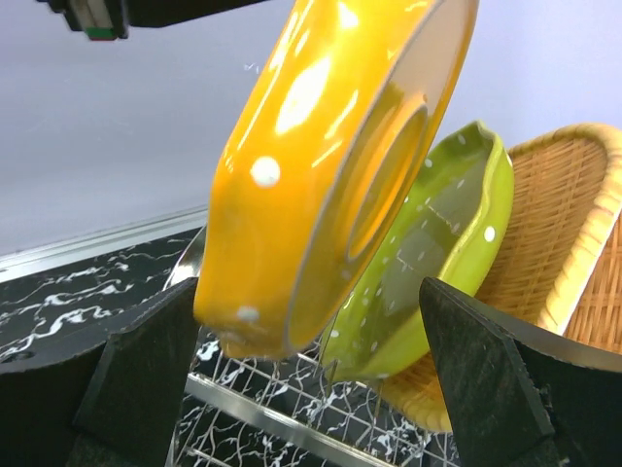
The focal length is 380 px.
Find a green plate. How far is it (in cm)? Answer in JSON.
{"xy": [445, 233], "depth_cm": 23.0}
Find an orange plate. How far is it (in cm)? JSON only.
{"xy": [328, 143], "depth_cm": 9.0}
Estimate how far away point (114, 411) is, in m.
0.084
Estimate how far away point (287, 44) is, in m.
0.089
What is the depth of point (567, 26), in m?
0.450
